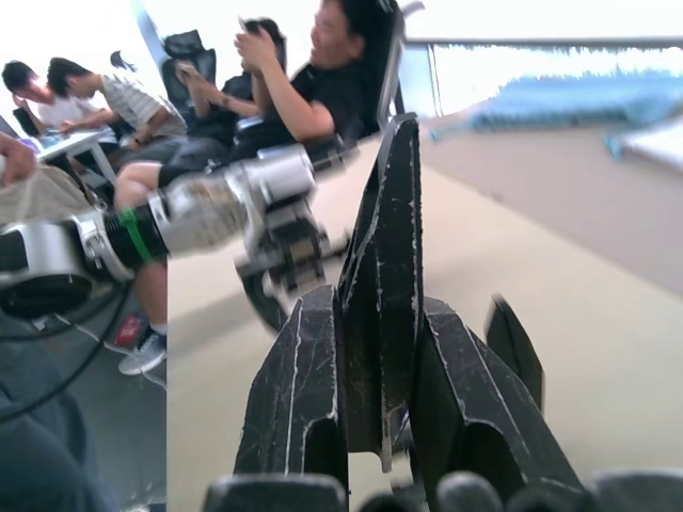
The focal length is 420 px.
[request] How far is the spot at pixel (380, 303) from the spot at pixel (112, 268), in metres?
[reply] Estimated: 0.344 m.
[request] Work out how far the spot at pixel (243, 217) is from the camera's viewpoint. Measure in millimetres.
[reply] Roughly 350 mm from the viewpoint.
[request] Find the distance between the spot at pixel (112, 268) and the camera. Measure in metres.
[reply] I'd say 0.349 m.
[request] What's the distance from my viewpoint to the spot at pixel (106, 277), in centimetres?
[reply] 35.0 cm or so.
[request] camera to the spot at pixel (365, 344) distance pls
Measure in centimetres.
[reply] 7.3 cm.
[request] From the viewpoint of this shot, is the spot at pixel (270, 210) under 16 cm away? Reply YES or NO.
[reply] NO.
